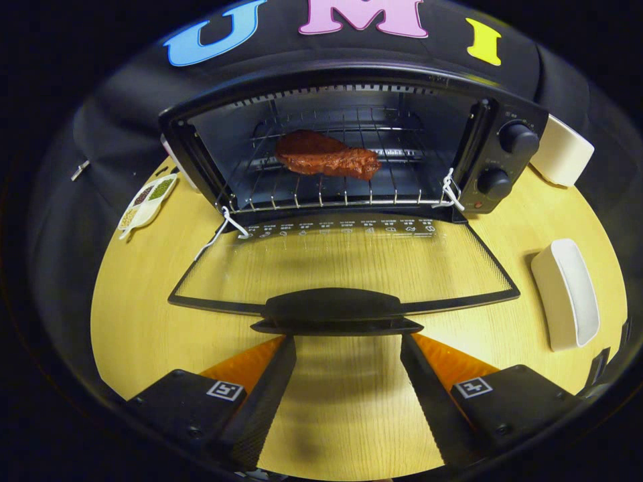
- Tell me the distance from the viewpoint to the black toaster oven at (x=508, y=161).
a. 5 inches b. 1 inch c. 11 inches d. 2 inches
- a
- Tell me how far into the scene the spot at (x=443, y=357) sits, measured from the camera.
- 4 inches.
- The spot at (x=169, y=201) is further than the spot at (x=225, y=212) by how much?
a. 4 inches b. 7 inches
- a
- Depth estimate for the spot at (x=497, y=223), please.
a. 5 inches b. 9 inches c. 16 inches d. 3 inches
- b
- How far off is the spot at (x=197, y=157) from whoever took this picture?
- 7 inches.
